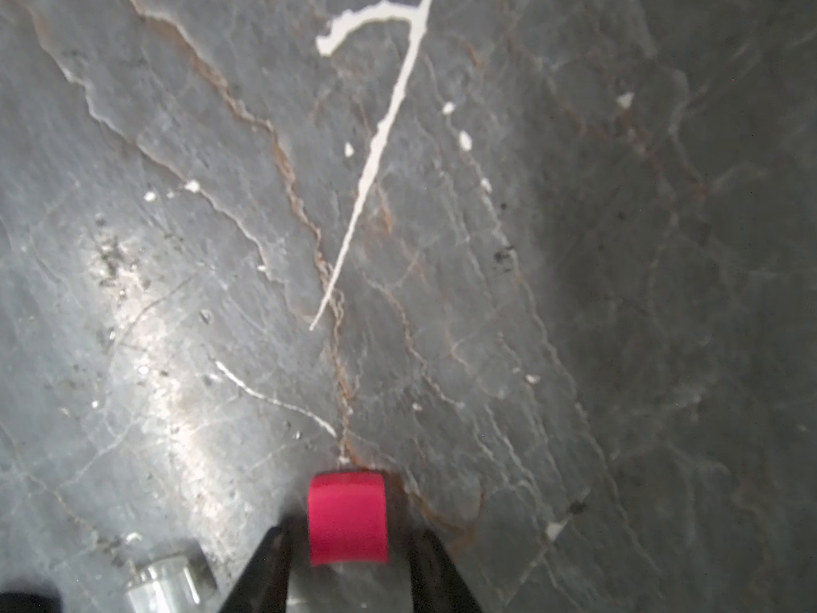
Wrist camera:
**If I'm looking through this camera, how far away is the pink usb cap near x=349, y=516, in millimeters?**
89

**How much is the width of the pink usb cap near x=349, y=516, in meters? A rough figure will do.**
0.02

